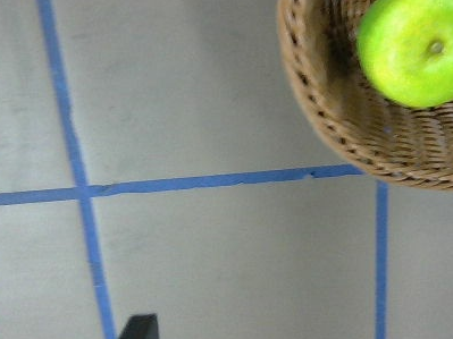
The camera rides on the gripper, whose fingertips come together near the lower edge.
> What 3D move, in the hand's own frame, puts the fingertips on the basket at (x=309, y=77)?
right: 0.7 cm, up: 7.4 cm and forward: 17.5 cm
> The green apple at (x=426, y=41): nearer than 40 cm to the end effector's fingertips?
yes
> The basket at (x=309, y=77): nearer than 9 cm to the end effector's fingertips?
no
